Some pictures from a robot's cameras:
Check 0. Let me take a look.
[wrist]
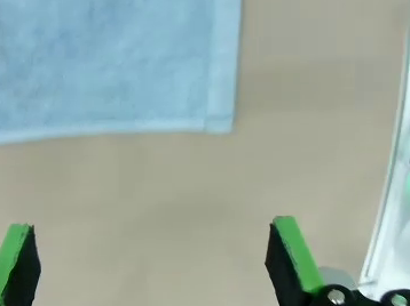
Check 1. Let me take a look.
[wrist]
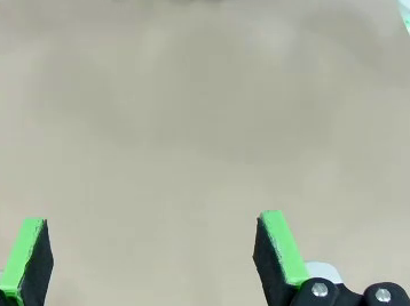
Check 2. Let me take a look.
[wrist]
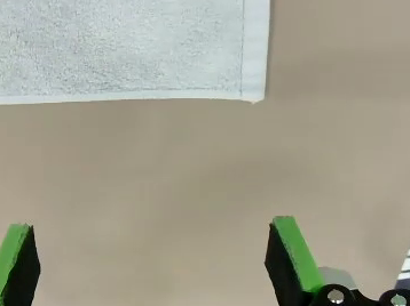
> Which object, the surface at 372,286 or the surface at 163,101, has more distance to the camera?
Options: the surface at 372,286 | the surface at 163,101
the surface at 372,286
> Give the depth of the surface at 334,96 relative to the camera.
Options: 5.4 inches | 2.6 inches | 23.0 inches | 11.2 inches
11.2 inches
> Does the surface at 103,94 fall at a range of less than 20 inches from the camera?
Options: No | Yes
Yes
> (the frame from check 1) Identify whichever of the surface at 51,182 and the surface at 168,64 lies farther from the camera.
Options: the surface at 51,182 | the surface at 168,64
the surface at 168,64
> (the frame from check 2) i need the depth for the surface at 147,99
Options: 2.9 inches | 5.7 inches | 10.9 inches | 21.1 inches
10.9 inches
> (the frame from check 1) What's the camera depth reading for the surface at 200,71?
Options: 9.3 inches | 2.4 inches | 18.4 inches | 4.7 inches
18.4 inches
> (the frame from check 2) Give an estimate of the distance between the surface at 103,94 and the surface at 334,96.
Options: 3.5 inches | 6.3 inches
6.3 inches
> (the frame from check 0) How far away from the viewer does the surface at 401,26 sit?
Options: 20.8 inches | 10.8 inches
10.8 inches
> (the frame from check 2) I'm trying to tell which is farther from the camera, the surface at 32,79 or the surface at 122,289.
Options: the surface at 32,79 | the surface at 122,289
the surface at 122,289
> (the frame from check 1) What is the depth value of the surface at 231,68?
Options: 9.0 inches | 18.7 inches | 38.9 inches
18.7 inches
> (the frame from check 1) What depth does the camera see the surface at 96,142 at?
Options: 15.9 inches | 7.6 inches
15.9 inches
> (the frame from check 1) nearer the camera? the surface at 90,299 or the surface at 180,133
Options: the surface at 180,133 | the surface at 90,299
the surface at 90,299
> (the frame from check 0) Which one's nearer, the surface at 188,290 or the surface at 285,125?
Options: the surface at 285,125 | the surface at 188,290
the surface at 285,125
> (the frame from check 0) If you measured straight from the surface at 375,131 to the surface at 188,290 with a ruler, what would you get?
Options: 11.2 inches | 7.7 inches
7.7 inches
